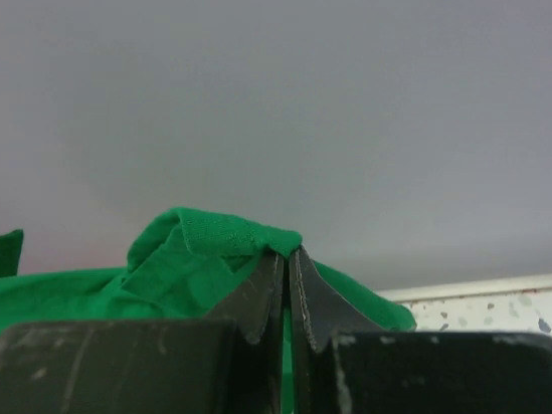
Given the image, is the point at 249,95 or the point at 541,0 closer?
the point at 541,0

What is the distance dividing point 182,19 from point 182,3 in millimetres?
14

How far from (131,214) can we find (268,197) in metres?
0.213

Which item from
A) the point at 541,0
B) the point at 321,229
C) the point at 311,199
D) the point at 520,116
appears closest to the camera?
the point at 541,0

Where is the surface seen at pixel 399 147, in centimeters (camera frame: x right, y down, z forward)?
(13.2, -6.4, 41.6)

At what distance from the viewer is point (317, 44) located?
13.63 inches

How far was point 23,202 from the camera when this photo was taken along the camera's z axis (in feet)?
1.947

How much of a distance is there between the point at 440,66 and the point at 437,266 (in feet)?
1.130

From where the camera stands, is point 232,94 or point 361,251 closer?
point 232,94

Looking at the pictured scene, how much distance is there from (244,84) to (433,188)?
0.248 meters

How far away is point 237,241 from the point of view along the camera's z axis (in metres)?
0.131

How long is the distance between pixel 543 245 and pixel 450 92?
1.007 ft

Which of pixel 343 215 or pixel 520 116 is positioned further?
pixel 343 215

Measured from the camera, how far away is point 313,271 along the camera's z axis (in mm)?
113

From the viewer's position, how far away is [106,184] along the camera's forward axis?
1.747 feet

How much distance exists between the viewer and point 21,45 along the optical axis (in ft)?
1.328

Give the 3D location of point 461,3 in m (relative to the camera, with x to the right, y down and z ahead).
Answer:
(0.145, -0.160, 0.302)

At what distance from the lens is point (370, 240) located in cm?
55.7

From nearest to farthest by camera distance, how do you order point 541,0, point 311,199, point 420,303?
point 541,0
point 311,199
point 420,303

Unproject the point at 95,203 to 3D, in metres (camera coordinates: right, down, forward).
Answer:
(-0.257, -0.005, 0.569)

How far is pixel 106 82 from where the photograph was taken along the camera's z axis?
41.8cm

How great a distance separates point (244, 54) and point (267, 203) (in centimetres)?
20.4

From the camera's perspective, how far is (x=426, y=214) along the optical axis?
0.497 metres
